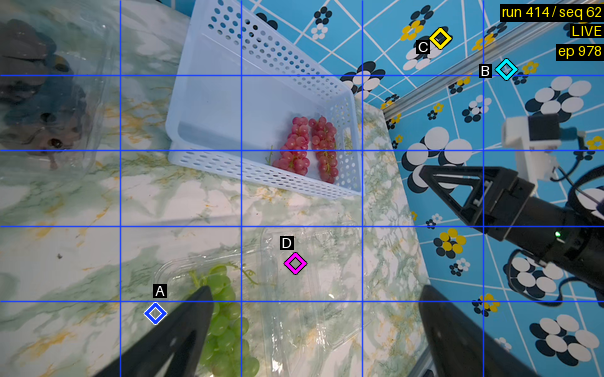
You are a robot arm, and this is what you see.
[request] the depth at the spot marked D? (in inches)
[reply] 14.6 inches
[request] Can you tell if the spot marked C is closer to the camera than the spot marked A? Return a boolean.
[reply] false
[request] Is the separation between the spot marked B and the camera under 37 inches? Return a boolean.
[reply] true
